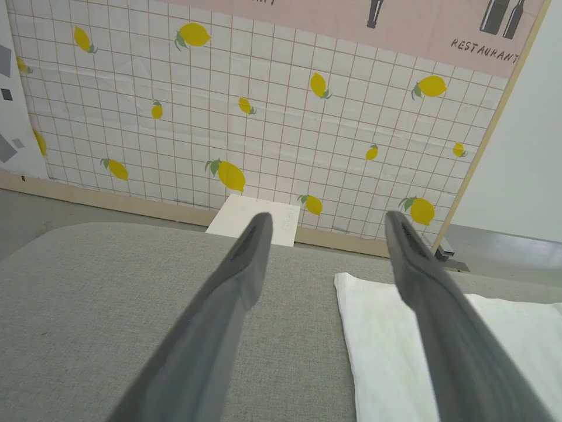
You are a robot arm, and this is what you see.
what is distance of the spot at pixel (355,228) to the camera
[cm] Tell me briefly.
Somewhere near 91 centimeters.
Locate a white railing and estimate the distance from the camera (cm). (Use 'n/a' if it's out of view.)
n/a
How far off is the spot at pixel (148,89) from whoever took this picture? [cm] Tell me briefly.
78 centimeters.
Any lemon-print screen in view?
Yes.
